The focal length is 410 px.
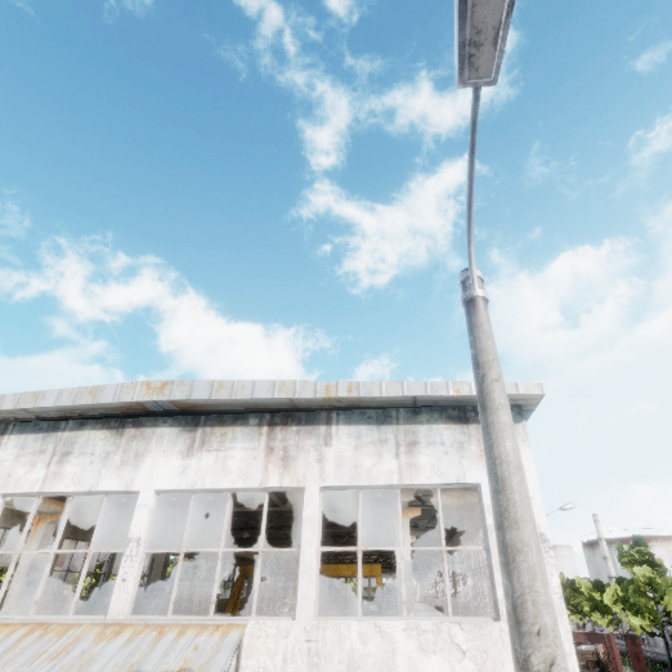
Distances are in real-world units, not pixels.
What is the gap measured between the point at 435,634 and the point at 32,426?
11.5 meters

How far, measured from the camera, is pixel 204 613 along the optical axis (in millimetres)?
31323

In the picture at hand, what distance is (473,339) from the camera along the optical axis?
412 centimetres

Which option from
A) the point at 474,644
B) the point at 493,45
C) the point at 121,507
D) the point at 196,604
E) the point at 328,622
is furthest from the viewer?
the point at 196,604

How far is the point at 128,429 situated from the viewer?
37.2 feet

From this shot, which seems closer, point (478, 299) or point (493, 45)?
point (493, 45)

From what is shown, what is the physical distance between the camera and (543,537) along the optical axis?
844 cm

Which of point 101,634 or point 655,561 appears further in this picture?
point 655,561

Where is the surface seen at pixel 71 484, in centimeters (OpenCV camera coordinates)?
(-659, 379, 1074)

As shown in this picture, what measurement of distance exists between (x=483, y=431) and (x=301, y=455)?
7.23 metres

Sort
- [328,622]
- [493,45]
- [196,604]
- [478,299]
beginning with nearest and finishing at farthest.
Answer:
[493,45]
[478,299]
[328,622]
[196,604]

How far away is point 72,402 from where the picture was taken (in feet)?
37.1

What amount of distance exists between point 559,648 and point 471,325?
2705 millimetres

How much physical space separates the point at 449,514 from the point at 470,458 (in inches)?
663

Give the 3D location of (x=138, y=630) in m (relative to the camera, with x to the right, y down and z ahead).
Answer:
(-3.97, 6.01, 8.53)

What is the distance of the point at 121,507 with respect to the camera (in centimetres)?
2308

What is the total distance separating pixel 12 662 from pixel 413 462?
860cm

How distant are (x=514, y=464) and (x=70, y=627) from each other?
10.2 metres

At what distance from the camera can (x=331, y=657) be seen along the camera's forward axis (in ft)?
26.1

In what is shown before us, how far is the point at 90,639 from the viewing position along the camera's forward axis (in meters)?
8.39

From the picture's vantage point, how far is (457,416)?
1012cm

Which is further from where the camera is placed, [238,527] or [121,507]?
[238,527]

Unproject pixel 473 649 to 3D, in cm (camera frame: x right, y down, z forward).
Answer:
(265, 605, 766)
